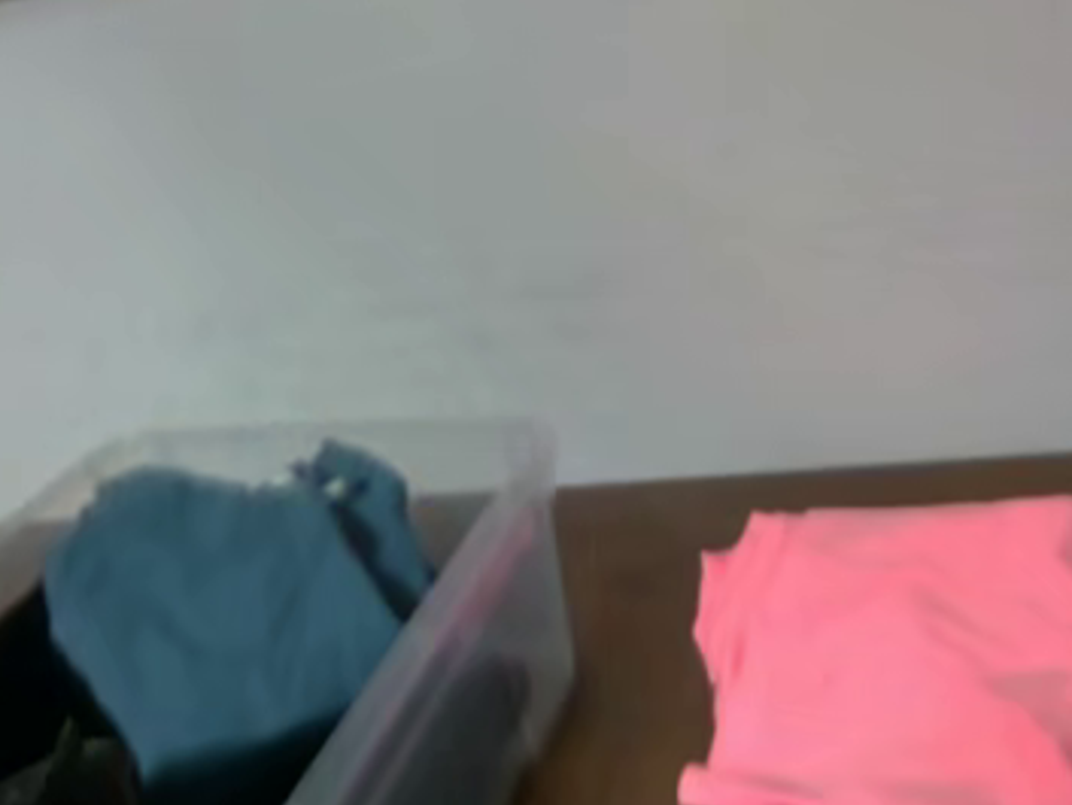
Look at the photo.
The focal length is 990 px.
**How wide does the blue fabric at (220, 606) measure? Give it in mm.**
142

**How far is the blue fabric at (220, 606) from where the picture was taken? Give it in mm.**
384

